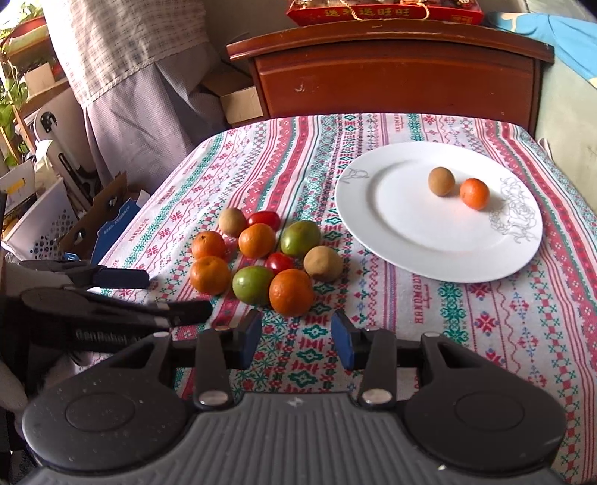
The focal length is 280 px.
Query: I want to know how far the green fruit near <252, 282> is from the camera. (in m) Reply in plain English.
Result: The green fruit near <252, 282> appears at a camera distance of 0.19 metres.
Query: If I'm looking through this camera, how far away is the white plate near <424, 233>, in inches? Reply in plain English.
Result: The white plate near <424, 233> appears at a camera distance of 8 inches.
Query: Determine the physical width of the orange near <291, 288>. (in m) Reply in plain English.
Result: In reality, the orange near <291, 288> is 0.03 metres wide.
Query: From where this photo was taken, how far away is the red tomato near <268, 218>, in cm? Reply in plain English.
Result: From the lens, the red tomato near <268, 218> is about 25 centimetres away.
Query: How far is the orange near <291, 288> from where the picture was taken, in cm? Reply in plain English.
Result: From where the picture was taken, the orange near <291, 288> is about 18 centimetres away.
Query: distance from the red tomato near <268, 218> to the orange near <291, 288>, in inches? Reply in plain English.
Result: The actual distance between the red tomato near <268, 218> and the orange near <291, 288> is close to 4 inches.
